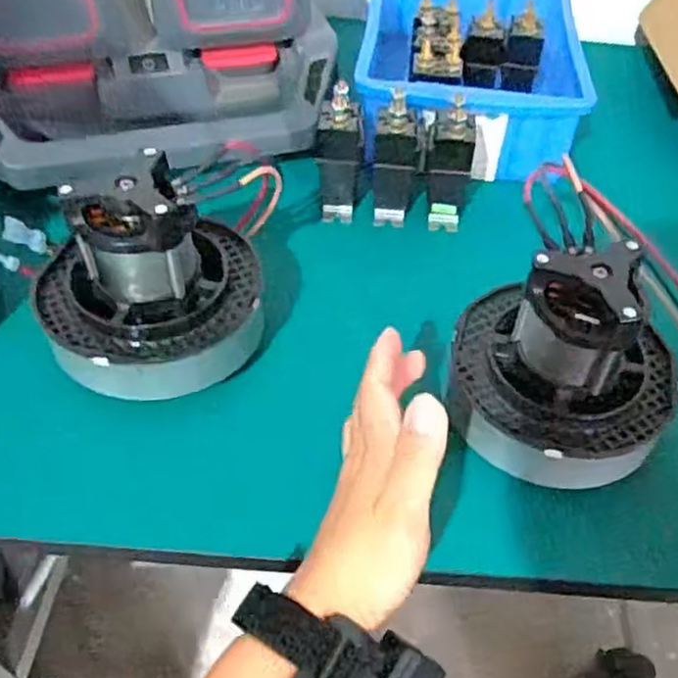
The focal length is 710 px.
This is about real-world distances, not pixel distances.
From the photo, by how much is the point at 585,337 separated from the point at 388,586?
0.15 metres

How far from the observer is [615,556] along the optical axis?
0.39 meters

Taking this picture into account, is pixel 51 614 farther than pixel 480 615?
No

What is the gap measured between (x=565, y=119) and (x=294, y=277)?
237 mm

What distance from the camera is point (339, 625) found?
0.28m

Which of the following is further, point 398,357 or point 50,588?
point 50,588

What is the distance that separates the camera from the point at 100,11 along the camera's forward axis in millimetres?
497

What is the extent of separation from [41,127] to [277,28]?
183 mm

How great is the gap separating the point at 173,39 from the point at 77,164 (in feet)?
0.38

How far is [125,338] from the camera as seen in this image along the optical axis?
400 millimetres

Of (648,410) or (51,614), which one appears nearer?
(648,410)

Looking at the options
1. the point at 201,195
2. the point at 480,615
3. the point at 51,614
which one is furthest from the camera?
the point at 480,615

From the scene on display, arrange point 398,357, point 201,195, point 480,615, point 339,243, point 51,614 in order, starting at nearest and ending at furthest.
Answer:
point 398,357 < point 201,195 < point 339,243 < point 51,614 < point 480,615

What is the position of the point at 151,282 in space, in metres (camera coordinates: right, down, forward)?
(-0.102, -0.030, 0.402)

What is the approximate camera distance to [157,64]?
54.4 cm

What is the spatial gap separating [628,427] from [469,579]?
0.389ft

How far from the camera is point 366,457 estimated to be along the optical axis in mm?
309

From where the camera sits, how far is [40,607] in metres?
0.97

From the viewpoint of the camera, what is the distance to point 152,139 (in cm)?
54.2

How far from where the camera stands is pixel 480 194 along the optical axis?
0.54 meters

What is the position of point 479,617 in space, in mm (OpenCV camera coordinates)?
(235, 465, 1128)

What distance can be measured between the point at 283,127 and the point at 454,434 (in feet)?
0.95

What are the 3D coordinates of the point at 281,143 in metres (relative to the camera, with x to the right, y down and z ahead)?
(-0.042, -0.146, 0.553)
